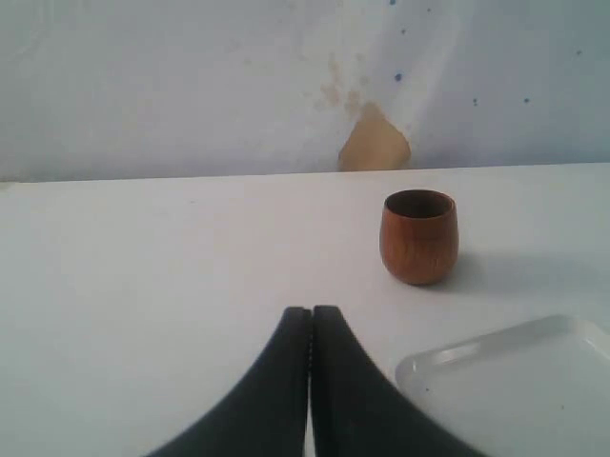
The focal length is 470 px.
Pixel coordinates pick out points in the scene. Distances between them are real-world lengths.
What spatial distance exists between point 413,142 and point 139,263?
16.34 inches

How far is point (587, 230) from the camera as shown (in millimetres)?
510

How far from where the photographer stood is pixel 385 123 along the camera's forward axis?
0.678 meters

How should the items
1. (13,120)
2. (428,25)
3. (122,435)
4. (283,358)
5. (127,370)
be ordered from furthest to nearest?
(13,120) > (428,25) > (127,370) > (122,435) > (283,358)

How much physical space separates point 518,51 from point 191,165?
49.3 centimetres

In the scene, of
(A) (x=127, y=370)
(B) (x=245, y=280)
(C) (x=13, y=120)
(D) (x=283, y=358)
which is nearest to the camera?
(D) (x=283, y=358)

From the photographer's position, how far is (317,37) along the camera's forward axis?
613 mm

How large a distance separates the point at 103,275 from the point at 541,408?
42.0 cm

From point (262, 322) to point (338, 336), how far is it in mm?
334

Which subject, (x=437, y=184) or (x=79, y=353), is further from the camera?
(x=437, y=184)

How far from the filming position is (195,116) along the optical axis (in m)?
0.692

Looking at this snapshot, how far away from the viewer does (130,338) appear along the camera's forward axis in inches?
16.45

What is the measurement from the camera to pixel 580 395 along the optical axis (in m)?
0.331

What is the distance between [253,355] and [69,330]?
201mm

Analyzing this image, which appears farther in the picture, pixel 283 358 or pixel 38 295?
pixel 38 295

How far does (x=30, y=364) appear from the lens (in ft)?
1.320

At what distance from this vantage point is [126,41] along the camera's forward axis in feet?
2.071

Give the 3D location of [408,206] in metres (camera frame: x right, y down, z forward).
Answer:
(0.103, -0.001, 0.461)

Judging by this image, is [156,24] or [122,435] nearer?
[122,435]

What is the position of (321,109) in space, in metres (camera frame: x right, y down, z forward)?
(0.026, -0.141, 0.673)

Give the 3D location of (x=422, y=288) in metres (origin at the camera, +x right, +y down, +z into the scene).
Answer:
(0.113, 0.076, 0.445)

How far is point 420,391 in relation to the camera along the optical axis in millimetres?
345

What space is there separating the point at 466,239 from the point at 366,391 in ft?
1.530
